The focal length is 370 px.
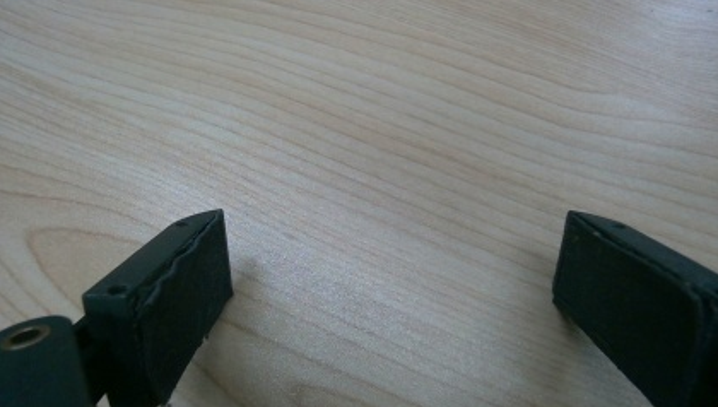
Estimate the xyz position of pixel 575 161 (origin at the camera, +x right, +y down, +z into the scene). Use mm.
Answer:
(68, -13, 117)

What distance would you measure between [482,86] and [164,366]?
0.125 metres

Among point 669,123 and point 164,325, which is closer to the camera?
point 164,325

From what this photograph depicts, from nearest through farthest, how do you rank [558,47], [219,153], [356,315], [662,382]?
[662,382] < [356,315] < [219,153] < [558,47]

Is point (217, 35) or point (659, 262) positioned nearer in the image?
point (659, 262)

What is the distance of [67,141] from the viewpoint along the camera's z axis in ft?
0.399

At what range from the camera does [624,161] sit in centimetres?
11.7

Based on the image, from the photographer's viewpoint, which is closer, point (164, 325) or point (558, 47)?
point (164, 325)

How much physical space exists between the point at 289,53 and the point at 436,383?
0.121m

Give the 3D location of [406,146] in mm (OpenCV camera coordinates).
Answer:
(15, -18, 120)

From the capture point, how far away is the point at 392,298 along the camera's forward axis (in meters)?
0.097

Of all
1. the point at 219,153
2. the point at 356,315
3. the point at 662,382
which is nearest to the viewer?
the point at 662,382

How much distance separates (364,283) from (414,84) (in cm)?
7.4

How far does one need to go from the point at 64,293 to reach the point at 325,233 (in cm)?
7.1

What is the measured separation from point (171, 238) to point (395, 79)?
0.313 ft

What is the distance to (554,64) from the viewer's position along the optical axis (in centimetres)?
13.7

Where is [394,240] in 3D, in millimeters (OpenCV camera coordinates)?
(10, 10, 105)

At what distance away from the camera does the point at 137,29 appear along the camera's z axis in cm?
14.8

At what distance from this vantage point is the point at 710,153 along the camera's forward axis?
118mm

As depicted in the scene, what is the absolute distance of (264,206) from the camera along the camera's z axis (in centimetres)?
11.0

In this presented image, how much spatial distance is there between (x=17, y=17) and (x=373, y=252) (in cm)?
17.5

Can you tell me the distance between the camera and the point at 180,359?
65 mm

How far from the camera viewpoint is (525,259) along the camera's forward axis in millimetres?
102
